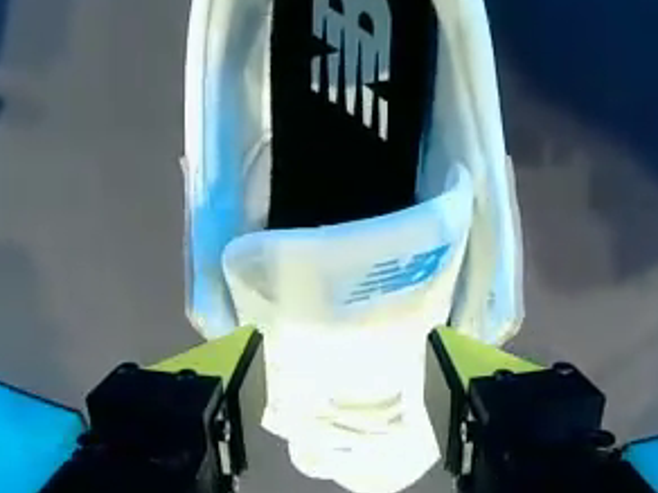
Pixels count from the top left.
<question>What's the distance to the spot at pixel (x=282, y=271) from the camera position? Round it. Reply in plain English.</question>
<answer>That's 11cm.</answer>
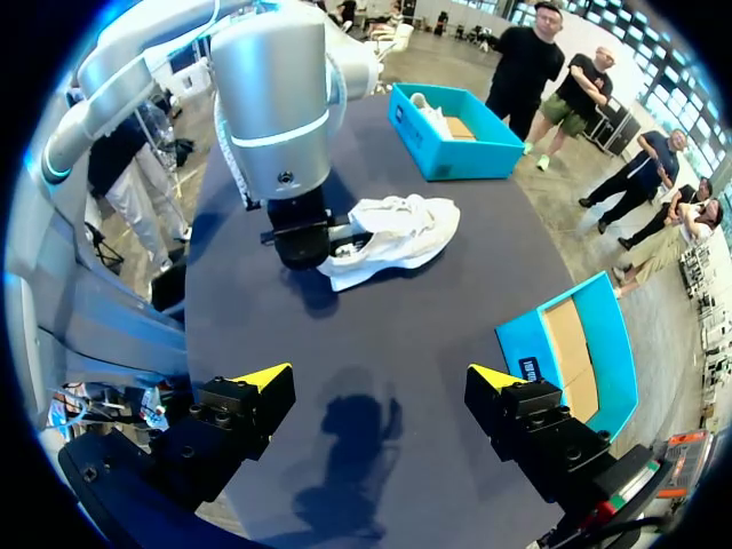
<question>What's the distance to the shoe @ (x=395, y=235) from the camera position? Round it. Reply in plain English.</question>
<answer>That's 37cm.</answer>
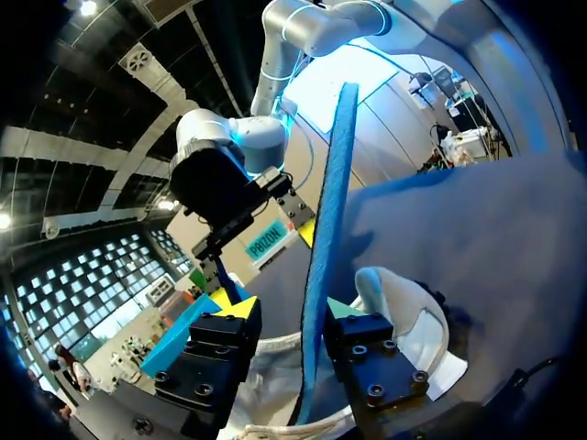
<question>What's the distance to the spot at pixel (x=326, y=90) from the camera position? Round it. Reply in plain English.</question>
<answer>That's 153cm.</answer>
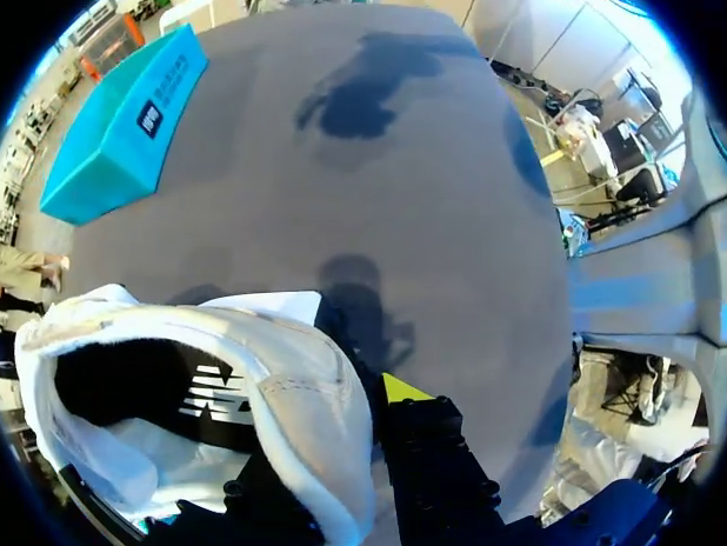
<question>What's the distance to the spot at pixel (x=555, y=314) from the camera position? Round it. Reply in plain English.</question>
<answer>That's 29cm.</answer>
